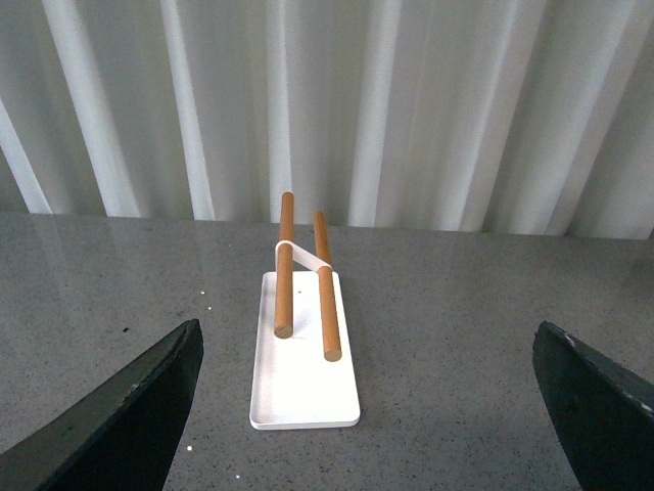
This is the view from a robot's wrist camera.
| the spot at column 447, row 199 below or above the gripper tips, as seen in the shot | above |
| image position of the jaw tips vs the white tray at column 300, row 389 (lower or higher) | higher |
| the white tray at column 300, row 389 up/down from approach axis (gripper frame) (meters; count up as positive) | -0.263 |
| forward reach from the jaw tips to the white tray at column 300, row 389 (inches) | 8.5 |
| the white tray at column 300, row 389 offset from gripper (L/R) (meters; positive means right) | -0.035 |
